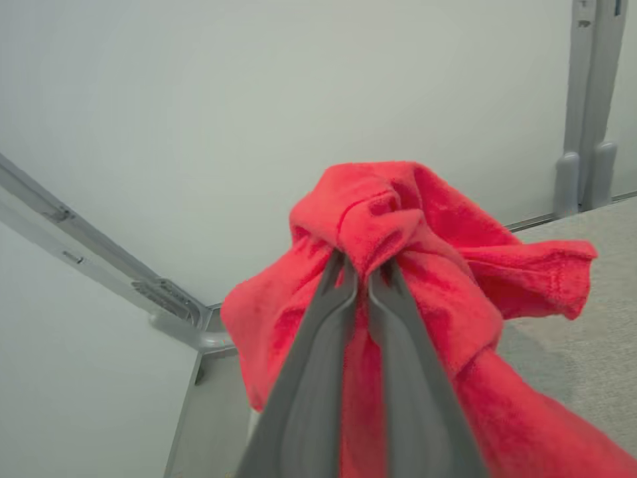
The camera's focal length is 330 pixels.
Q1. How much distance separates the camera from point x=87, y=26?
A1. It's 0.46 metres away.

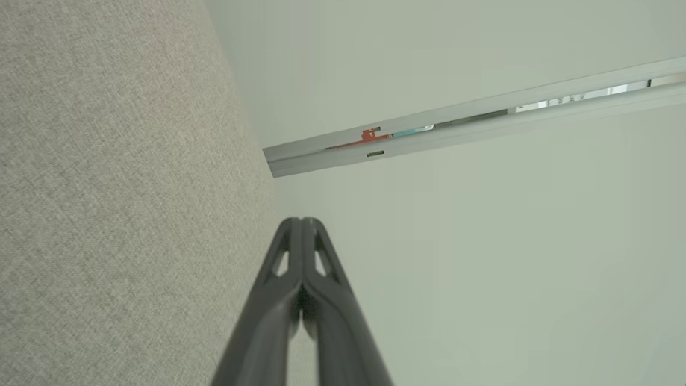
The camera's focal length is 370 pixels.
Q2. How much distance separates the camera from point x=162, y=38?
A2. It's 0.25 metres away.

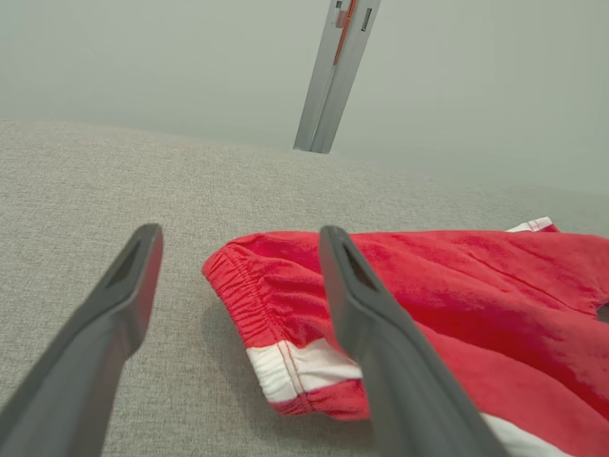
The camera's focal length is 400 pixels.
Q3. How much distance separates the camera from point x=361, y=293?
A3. It's 0.08 metres away.

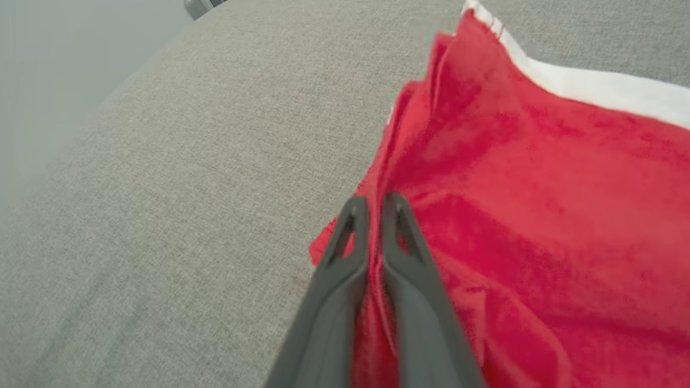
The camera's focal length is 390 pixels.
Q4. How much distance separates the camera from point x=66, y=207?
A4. It's 0.33 metres away.

